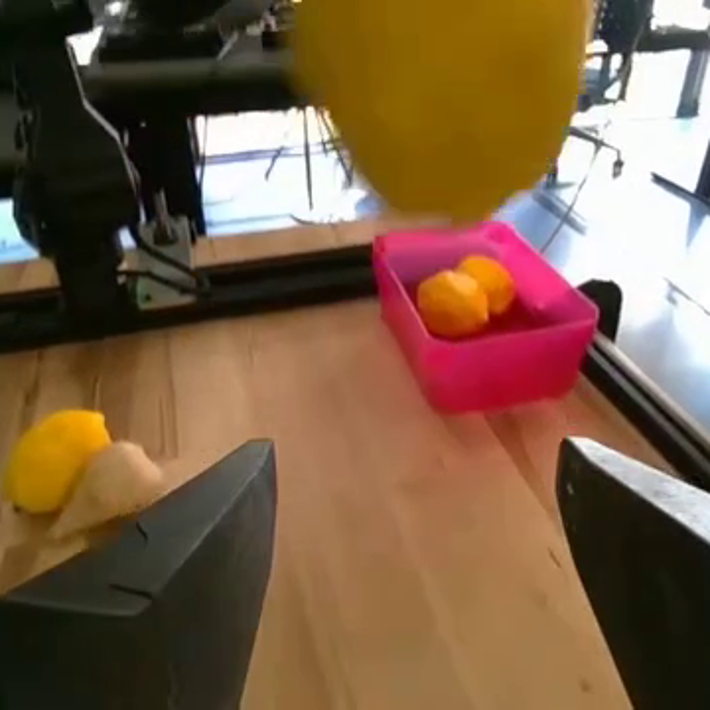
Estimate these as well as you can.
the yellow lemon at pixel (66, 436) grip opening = 0.041m
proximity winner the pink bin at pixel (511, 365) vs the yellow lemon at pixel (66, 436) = the yellow lemon
